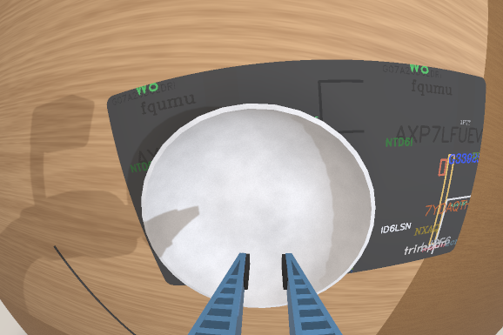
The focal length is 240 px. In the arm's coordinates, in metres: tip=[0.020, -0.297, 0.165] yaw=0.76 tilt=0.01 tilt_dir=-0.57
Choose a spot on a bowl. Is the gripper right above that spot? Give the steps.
Bowl: at (258, 200)
Going straight down, the gripper lands at: (265, 191)
Gap right in the picture ≈ -0.006 m
Gap up in the picture ≈ -0.008 m
Picture right, in the arm's axes = (cos(yaw), sin(yaw)) = (cos(0.76), sin(0.76)) = (0.725, 0.689)
Picture up, in the arm's axes = (-sin(yaw), cos(yaw)) = (-0.689, 0.725)
Move = gap right * picture right + gap up * picture up = -0.006 * (0.725, 0.689) + (-0.008) * (-0.689, 0.725) = (0.001, -0.010) m
Goal = tip + move = (0.020, -0.297) + (0.001, -0.010) = (0.021, -0.307) m
Length of the move = sqrt(0.001^2 + (-0.010)^2) = 0.010 m
Lined up (within 0.02 m)? 0.010 < 0.02, so yes
